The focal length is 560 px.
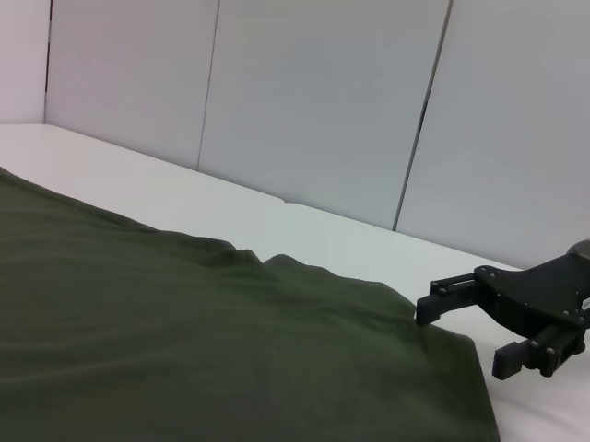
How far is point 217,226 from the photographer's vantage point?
72.4 centimetres

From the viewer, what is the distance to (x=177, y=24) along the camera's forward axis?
3.158 feet

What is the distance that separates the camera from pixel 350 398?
1.305 feet

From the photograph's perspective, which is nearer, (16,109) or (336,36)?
(336,36)

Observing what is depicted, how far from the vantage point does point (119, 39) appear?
1022 mm

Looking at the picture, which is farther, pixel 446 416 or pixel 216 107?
pixel 216 107

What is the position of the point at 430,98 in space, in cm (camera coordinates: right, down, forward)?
(19.8, -17.8, 79.4)

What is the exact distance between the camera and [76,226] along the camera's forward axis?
0.632 metres

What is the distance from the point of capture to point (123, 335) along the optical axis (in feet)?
1.400

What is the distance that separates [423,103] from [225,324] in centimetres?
48.3

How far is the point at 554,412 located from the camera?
1.418 ft

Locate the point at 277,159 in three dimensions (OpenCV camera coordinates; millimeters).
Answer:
(-18, -107, 924)

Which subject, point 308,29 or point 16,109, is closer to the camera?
point 308,29

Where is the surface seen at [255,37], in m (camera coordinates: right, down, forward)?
(-0.053, -0.300, 0.901)

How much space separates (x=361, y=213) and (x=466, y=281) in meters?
0.430

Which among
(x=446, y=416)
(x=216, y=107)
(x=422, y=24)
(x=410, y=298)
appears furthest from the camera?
(x=216, y=107)

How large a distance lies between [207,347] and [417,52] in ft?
1.798

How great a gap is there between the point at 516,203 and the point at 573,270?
13.54 inches

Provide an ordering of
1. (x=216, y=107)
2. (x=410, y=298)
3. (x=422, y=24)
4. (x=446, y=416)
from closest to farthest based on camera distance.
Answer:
(x=446, y=416)
(x=410, y=298)
(x=422, y=24)
(x=216, y=107)

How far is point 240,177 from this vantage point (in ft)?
3.163

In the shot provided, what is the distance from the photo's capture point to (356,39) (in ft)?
2.710

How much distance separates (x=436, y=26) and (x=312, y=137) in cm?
24.1
